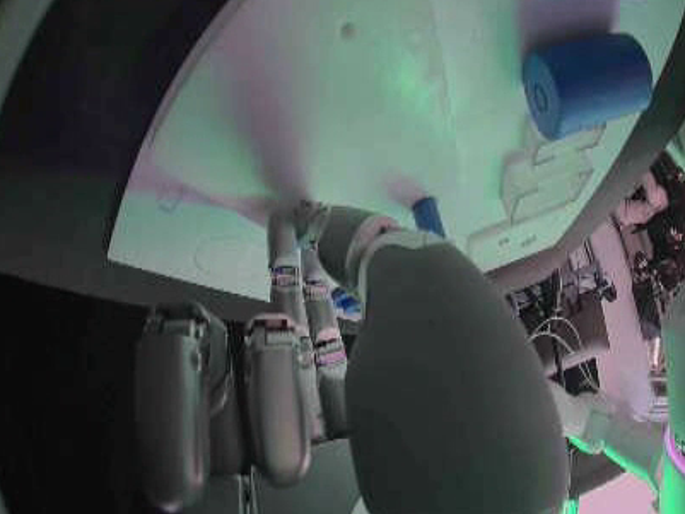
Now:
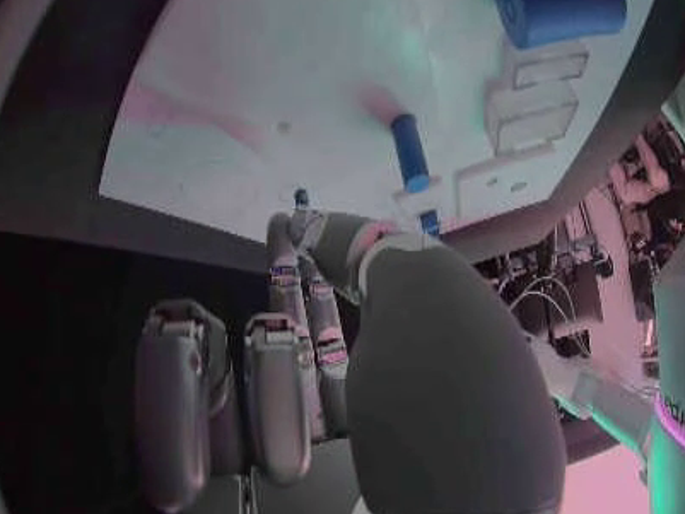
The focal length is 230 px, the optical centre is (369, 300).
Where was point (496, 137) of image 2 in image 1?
[511, 206]
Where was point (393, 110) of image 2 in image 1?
[416, 193]
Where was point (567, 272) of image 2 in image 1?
[572, 302]
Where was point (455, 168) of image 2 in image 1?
[469, 232]
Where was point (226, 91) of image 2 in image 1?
[243, 177]
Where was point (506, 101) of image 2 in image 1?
[524, 174]
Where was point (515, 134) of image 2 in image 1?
[530, 204]
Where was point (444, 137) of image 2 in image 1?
[462, 208]
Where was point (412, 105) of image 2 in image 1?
[435, 187]
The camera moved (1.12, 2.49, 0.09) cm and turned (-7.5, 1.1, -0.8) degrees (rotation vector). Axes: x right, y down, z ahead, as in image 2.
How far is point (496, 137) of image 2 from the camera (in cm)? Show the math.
In image 1: (511, 206)
Lens distortion: too large to triangulate
Depth ≈ 14.0 cm
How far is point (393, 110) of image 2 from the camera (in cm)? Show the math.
In image 1: (416, 193)
Lens distortion: too large to triangulate
Depth ≈ 12.4 cm
